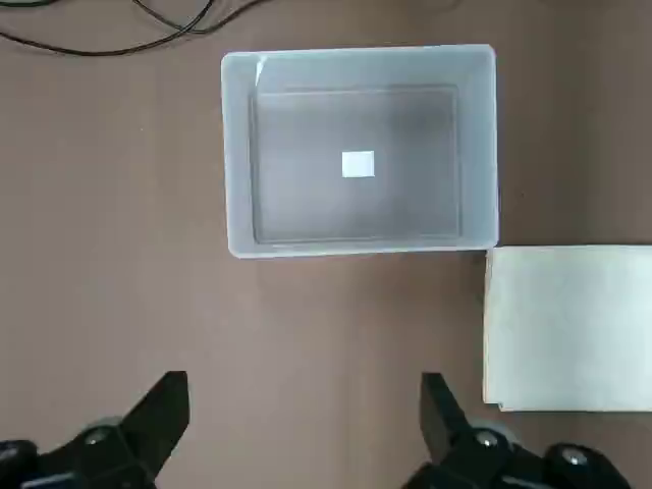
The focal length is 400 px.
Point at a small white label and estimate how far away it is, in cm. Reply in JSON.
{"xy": [357, 162], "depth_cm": 56.8}
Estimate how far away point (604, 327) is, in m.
0.57
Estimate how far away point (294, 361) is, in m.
0.58
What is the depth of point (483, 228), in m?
0.50
